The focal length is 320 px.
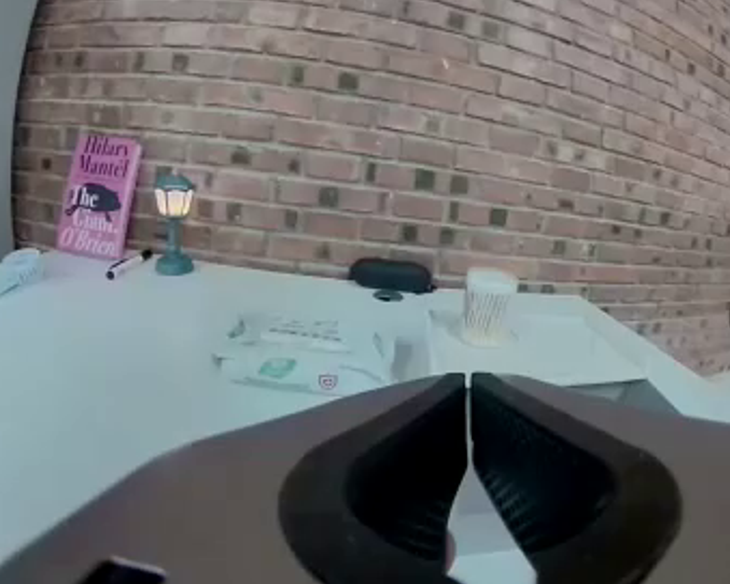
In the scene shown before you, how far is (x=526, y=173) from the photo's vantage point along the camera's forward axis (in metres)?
0.619

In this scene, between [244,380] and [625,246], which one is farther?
[625,246]

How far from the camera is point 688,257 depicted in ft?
2.260

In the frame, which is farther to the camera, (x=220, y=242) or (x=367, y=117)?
(x=220, y=242)

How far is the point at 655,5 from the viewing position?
0.414 m

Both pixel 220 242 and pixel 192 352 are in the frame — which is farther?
pixel 220 242

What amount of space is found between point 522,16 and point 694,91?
61.2 centimetres

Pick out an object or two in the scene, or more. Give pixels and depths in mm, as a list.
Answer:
- lid (539, 341): 339 mm

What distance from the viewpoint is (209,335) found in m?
0.464

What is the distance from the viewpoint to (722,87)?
0.470 meters

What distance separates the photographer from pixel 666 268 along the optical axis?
27.65 inches

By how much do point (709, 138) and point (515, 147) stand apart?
71.2 cm

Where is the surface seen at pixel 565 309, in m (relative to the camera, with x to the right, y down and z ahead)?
(0.426, 0.054, 0.622)

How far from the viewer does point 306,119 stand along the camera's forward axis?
0.599m

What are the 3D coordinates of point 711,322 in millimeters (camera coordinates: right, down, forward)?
(1245, 194, 785)

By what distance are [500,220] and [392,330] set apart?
363mm

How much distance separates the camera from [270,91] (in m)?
0.581

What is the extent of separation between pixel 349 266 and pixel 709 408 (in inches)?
26.71
